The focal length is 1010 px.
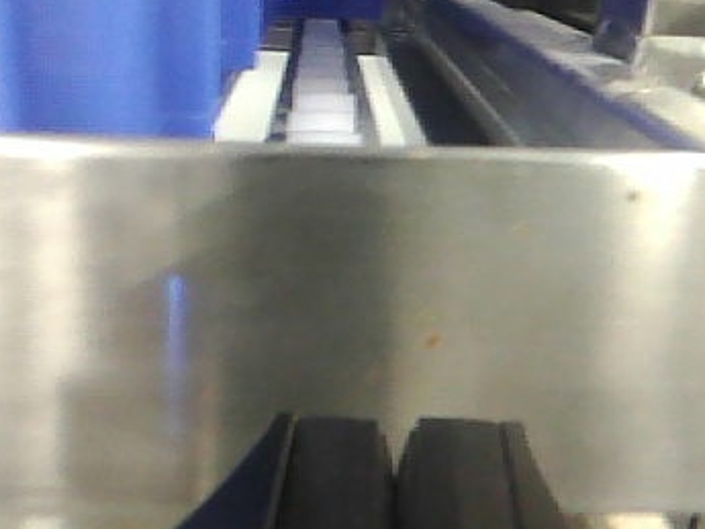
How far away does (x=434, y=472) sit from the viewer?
101 millimetres

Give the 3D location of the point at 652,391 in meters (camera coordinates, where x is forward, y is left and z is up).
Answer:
(0.185, -0.055, -0.023)

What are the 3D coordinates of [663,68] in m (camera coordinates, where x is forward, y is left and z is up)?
(0.276, -0.085, 0.054)

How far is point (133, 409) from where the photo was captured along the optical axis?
17.5 cm

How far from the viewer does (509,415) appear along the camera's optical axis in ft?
0.589

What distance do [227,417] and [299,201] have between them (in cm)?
4.0

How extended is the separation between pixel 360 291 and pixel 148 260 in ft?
0.115

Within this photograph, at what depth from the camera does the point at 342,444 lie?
0.120 m

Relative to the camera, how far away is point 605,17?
323 millimetres

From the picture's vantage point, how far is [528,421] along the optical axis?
0.595 feet

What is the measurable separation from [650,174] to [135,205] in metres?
0.086

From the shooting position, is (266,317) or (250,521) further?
(266,317)

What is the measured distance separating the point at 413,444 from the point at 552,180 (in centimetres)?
6.9

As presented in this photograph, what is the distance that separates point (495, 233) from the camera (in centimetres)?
16.9

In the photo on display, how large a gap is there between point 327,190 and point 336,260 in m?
0.011

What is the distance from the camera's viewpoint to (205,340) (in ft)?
0.553

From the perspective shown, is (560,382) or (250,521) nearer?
(250,521)

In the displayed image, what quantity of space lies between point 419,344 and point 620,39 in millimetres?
153

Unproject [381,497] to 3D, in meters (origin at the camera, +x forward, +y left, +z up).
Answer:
(0.098, -0.003, -0.023)

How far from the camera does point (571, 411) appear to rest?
183 mm
